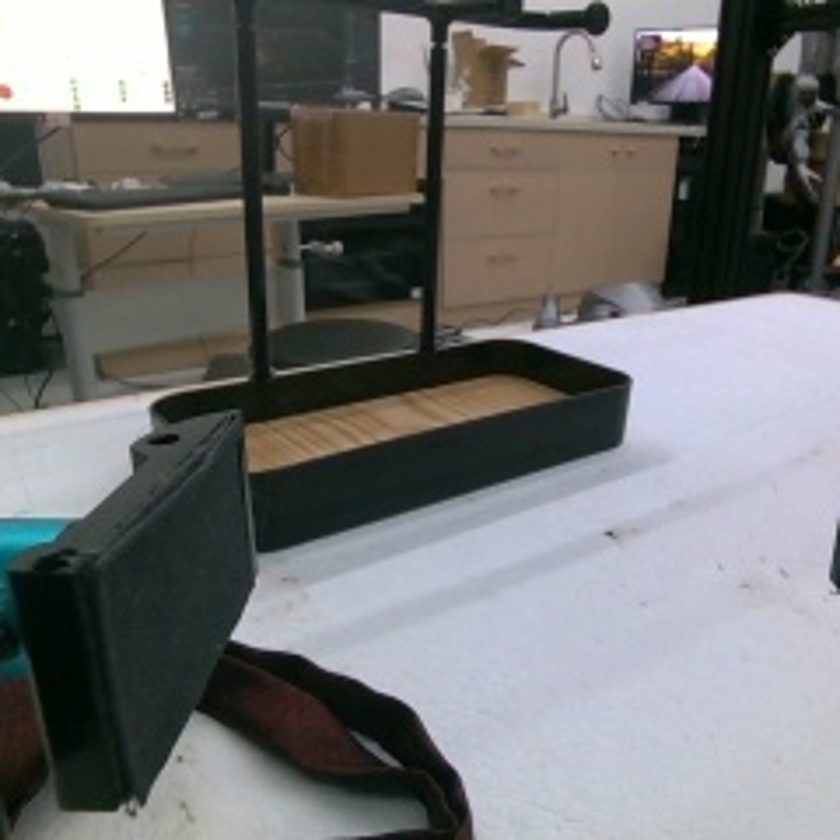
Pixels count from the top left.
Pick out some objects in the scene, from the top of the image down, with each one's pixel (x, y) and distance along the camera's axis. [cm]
computer monitor: [306, 50], 184.6 cm
computer monitor: [673, 68], 357.8 cm
cardboard box: [337, 152], 161.6 cm
wooden cabinet: [85, 152], 218.5 cm
wooden cabinet: [530, 215], 321.1 cm
black tray: [586, 414], 33.3 cm

